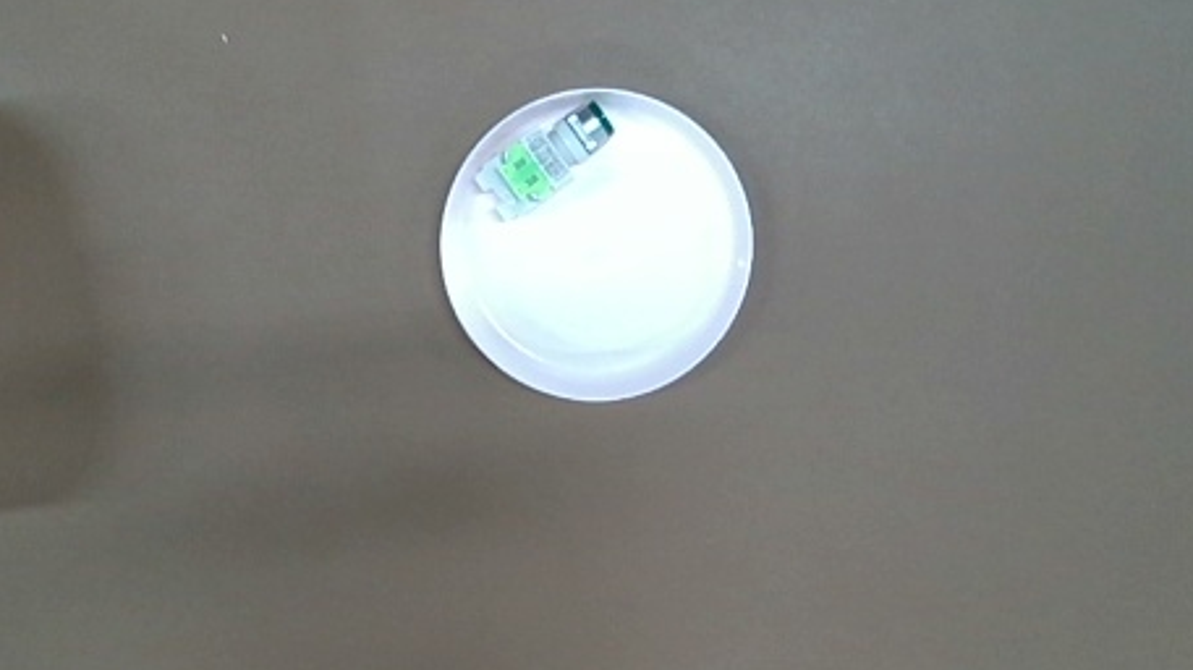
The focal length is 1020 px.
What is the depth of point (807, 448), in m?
0.628
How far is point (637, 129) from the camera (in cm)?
60.1
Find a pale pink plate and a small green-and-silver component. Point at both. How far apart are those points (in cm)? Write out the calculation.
Pale pink plate: pixel (618, 276), depth: about 61.6 cm
Small green-and-silver component: pixel (540, 163), depth: about 58.1 cm
Offset across the image: about 7.8 cm
Depth offset = 61.6 - 58.1 = 3.5 cm
Total distance = sqrt(offset across the image^2 + depth offset^2) = sqrt(7.8^2 + 3.5^2) = 8.5 cm
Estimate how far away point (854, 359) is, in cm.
61.9
